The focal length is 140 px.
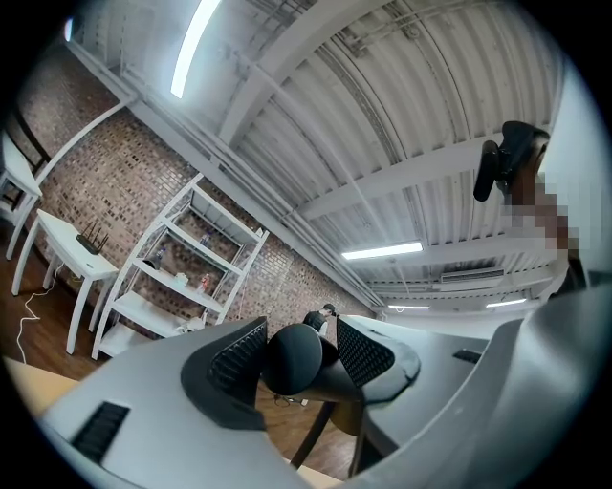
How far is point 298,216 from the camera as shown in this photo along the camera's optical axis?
86.40 inches

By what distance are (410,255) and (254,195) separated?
9.854 ft

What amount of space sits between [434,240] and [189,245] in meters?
3.727

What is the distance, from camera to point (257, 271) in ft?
7.066

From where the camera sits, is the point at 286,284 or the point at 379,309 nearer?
the point at 286,284

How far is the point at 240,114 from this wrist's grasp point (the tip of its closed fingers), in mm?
1870

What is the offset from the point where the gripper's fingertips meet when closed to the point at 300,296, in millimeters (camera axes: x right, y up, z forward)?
(-97, -984, 2538)

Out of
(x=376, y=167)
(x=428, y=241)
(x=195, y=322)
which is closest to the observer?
(x=195, y=322)

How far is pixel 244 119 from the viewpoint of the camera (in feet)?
4.088

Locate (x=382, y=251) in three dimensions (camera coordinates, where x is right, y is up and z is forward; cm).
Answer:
(107.3, -12.9, 185.3)

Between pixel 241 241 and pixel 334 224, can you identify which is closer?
pixel 241 241

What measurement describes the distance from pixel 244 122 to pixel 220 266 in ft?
5.959

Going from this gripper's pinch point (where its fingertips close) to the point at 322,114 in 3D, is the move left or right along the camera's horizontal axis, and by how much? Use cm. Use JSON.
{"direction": "right", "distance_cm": 17.9}

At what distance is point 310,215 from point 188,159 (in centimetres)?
204.9

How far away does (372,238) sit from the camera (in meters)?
2.617

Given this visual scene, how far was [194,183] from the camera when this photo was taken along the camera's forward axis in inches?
43.89

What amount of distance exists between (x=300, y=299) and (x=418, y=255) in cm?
238.1

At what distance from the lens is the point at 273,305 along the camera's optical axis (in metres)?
2.244

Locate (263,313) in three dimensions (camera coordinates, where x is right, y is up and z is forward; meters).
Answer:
(-0.663, -1.133, 2.094)

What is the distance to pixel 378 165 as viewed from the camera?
1.522m

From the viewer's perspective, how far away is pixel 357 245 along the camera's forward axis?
2.989 metres

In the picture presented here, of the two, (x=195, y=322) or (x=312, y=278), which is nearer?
(x=195, y=322)

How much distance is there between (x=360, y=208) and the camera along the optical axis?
7.125ft

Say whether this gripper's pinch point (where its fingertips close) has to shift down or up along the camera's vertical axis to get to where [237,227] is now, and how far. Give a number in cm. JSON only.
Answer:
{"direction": "up", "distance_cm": 21.9}

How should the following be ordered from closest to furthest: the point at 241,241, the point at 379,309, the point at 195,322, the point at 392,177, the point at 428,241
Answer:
the point at 195,322
the point at 392,177
the point at 241,241
the point at 428,241
the point at 379,309

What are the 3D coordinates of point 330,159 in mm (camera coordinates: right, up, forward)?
(322, 1068, 1700)

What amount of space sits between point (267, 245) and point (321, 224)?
1.151 m
